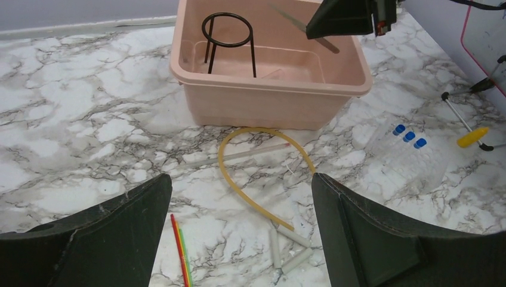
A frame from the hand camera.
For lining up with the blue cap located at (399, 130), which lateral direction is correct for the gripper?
right
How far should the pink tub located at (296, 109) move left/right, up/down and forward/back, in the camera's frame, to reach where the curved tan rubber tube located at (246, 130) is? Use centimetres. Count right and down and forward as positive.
[-8.2, 3.0, 5.7]
